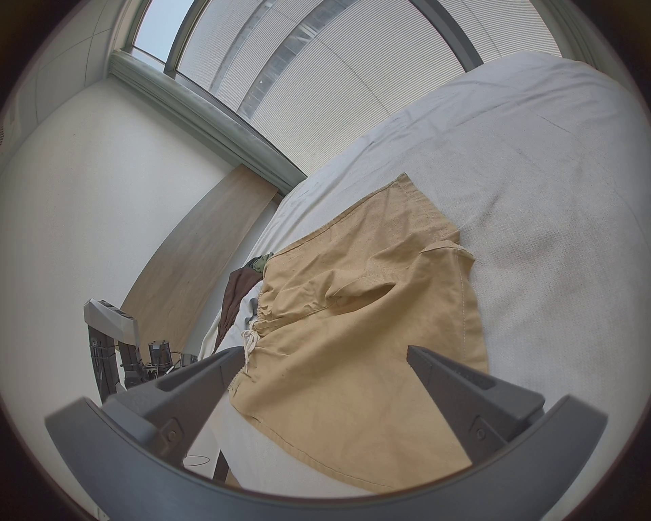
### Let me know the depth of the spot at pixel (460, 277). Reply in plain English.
Roughly 0.133 meters from the viewpoint.

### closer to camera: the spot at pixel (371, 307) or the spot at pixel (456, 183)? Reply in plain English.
I'd say the spot at pixel (371, 307).

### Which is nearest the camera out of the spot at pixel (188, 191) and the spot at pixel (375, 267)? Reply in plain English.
The spot at pixel (375, 267) is nearer.

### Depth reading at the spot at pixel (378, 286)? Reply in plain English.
The spot at pixel (378, 286) sits about 0.189 meters away.

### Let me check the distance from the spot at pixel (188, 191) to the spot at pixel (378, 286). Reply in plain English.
Estimated: 1.360 meters.

